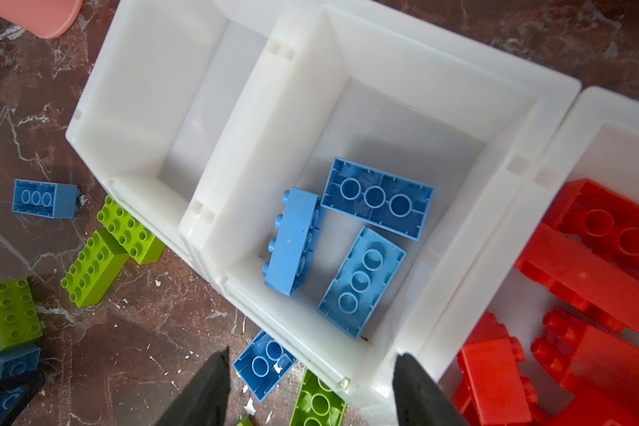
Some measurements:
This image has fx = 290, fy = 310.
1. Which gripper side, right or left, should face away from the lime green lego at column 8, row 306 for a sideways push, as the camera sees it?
right
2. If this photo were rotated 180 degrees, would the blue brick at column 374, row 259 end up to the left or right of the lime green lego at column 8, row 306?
left
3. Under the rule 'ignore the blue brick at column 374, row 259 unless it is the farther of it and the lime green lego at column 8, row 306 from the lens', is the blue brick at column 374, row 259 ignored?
yes
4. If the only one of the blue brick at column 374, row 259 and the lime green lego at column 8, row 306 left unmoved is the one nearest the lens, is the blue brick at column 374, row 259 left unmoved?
yes
